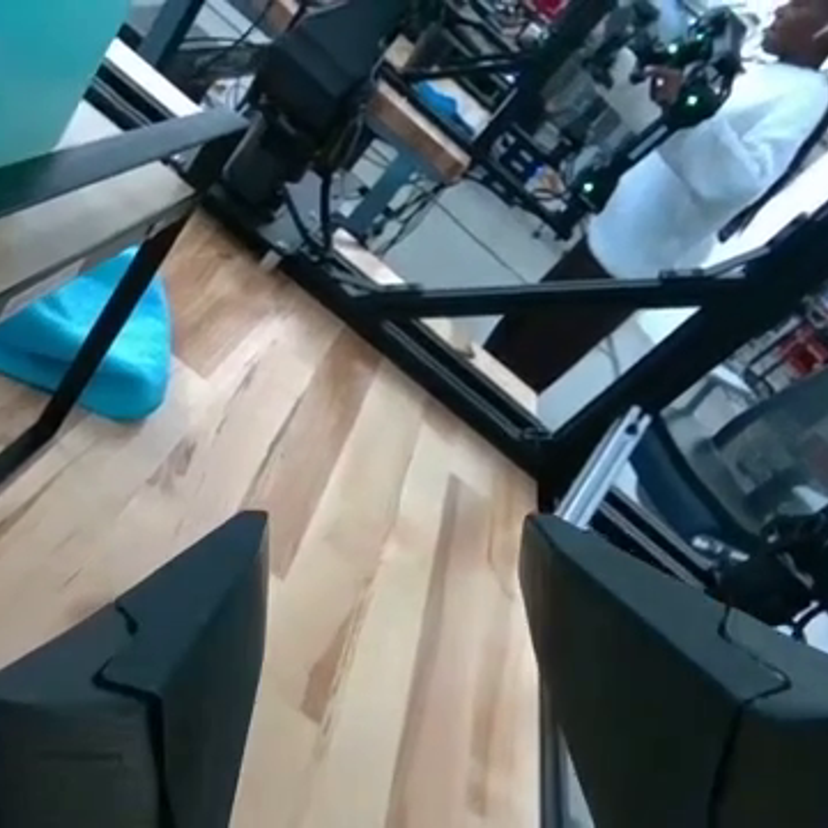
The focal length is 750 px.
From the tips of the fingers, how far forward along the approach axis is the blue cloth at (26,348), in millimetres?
265
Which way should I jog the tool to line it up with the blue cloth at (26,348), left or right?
left
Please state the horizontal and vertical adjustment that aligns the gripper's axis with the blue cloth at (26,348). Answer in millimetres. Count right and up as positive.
[-169, -38]
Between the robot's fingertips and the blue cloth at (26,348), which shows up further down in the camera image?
the robot's fingertips
